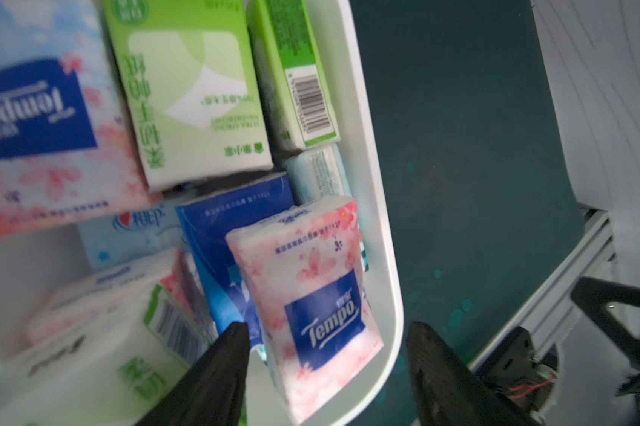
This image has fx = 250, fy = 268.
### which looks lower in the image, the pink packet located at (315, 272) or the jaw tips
the jaw tips

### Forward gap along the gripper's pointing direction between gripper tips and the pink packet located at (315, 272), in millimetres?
14 mm

